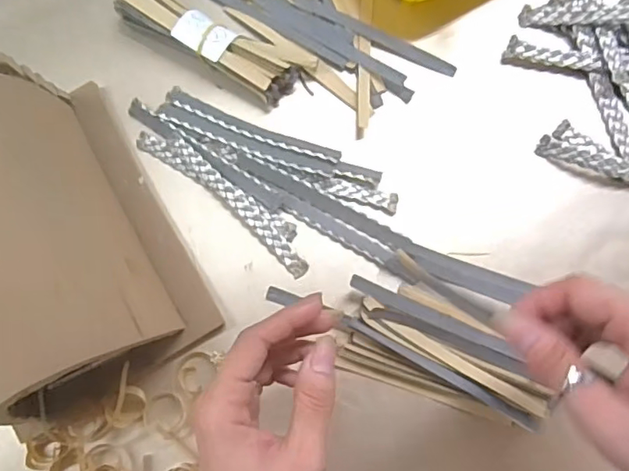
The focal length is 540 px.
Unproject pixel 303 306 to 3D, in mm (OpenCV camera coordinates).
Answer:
(-6, 36, 271)

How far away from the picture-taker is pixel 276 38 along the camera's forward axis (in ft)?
1.367

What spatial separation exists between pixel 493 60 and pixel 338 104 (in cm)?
12.0

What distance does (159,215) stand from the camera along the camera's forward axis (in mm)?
379

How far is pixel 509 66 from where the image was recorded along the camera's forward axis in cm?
41.8

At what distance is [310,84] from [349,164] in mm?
70

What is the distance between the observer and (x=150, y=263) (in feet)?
1.189

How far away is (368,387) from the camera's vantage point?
36.2 centimetres

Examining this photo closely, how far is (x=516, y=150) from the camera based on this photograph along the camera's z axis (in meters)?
0.405

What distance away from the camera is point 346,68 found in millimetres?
409

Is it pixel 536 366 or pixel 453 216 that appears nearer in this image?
pixel 536 366

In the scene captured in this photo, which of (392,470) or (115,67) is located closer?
(392,470)

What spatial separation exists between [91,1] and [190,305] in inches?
9.92

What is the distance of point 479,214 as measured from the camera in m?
0.394

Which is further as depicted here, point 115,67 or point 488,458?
point 115,67

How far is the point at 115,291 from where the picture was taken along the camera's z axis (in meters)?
0.308

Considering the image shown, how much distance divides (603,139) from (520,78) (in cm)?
7.2

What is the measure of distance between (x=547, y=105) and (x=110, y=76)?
32.0cm

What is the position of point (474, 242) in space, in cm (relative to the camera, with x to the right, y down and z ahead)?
(11.1, 0.6, 38.9)

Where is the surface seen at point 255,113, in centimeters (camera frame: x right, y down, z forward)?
(-4.5, -9.0, 40.7)

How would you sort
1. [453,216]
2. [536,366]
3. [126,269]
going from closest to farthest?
[536,366] → [126,269] → [453,216]

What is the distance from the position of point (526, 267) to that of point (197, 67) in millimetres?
279

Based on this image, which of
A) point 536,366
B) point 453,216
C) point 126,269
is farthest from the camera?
point 453,216
